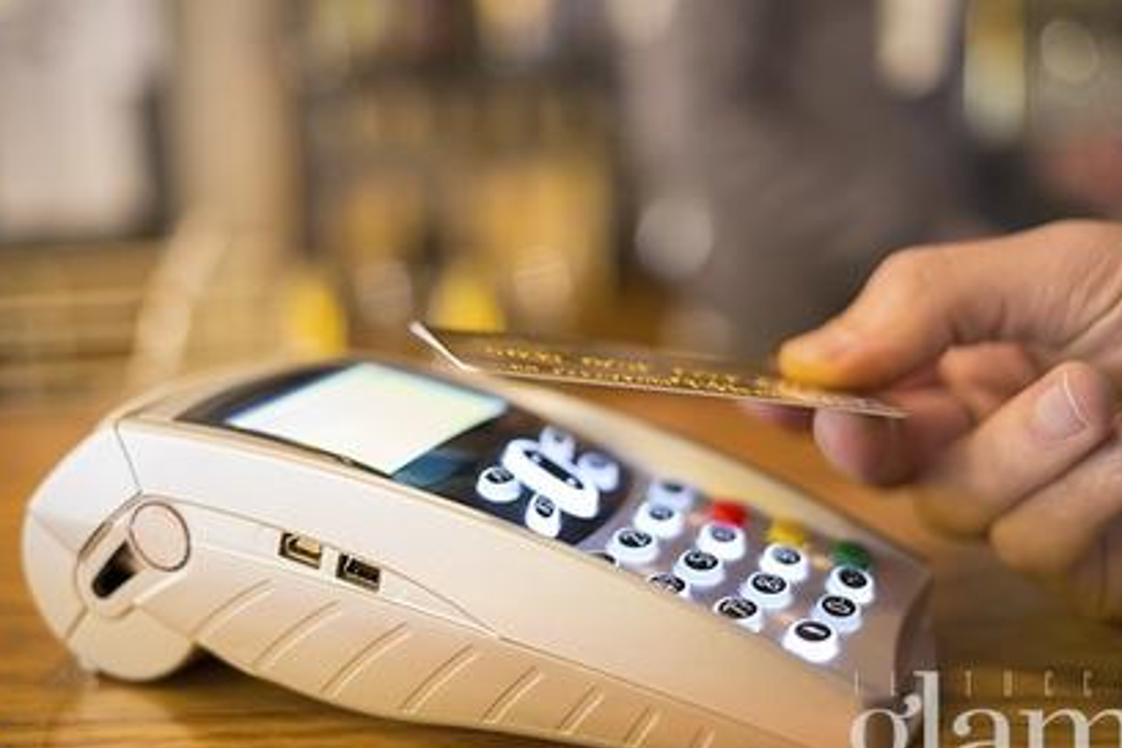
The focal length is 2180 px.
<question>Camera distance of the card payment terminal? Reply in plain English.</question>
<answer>Roughly 13.8 inches.</answer>
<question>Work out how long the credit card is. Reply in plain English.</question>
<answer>I'd put the credit card at 3.5 inches.</answer>
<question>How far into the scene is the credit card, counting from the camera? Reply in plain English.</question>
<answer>The camera is 15.5 inches from the credit card.</answer>
